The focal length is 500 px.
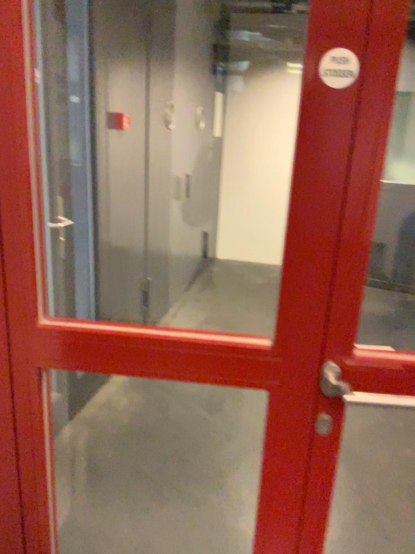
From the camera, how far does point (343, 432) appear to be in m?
2.65

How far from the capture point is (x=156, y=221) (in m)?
3.58

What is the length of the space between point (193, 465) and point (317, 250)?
1703mm

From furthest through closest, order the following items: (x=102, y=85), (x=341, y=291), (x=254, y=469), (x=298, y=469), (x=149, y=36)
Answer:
(x=149, y=36) > (x=102, y=85) > (x=254, y=469) > (x=298, y=469) > (x=341, y=291)

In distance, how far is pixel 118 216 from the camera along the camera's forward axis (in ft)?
9.51

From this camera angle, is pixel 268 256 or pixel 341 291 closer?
pixel 341 291

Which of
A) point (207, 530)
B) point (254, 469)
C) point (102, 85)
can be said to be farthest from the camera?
point (102, 85)

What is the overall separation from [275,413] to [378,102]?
0.61 metres

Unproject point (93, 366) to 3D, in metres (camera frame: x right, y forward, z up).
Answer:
(-0.23, 1.01, -0.18)

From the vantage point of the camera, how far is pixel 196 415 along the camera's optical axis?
105 inches

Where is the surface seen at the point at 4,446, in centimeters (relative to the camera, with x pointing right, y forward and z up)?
(-45, 110, -38)

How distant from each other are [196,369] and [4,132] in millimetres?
574

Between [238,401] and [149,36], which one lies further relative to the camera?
[149,36]

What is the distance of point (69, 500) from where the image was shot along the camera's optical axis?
80.4 inches

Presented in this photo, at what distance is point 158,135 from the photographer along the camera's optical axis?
3.40 m

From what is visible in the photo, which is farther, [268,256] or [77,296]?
[77,296]

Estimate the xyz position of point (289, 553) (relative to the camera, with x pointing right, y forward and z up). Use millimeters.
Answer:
(176, 1065, -595)

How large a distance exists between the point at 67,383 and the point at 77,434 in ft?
0.87

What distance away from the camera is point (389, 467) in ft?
7.75

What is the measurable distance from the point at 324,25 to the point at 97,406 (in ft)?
7.57

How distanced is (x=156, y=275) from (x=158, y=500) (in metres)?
1.91

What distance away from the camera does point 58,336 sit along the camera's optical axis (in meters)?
1.00

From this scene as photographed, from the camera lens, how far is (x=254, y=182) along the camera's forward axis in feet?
6.49
